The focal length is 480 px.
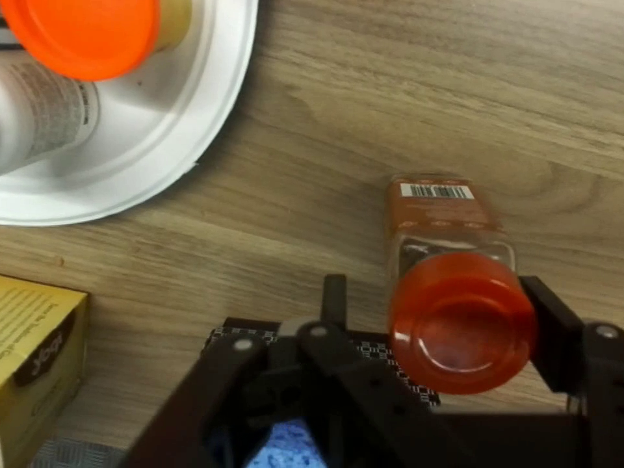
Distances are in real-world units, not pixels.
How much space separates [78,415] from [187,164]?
192mm

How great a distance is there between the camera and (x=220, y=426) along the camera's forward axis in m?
0.093

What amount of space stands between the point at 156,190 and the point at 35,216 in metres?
0.058

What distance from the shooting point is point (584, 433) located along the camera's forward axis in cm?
8.2

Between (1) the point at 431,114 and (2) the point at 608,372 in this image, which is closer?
(2) the point at 608,372

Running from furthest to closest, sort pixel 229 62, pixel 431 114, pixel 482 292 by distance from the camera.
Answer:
pixel 431 114, pixel 229 62, pixel 482 292

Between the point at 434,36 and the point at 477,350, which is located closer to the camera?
the point at 477,350

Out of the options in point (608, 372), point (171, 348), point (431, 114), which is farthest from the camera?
point (171, 348)

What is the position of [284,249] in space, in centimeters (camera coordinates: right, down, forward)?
(-1.4, 0.8, 25.2)

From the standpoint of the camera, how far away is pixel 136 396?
29.9 centimetres

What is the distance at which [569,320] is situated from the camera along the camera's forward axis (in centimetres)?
12.7

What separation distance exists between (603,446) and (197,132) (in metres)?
0.185

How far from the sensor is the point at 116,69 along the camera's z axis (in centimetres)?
16.6

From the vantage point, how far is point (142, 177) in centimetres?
22.0

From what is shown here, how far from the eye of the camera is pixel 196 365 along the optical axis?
110mm

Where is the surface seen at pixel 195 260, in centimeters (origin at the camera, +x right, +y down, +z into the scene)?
(-6.1, 1.4, 25.8)

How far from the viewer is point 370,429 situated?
0.083 metres

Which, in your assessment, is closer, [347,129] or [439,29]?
[439,29]

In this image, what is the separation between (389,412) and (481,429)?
19 millimetres

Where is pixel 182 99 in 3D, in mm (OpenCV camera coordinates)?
(-56, -58, 211)

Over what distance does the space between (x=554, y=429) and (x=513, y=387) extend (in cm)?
20.8

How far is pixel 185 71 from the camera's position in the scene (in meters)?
0.210

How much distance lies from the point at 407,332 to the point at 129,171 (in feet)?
0.492
